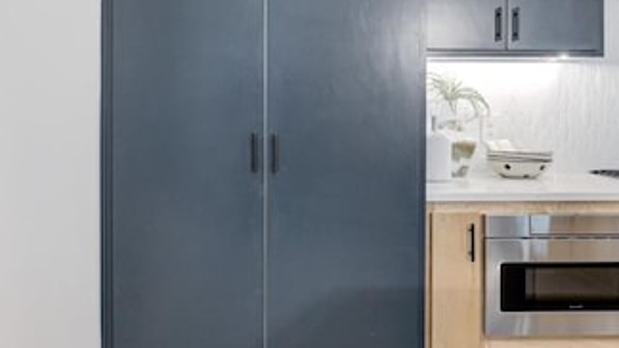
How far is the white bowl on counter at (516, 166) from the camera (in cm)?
273.2
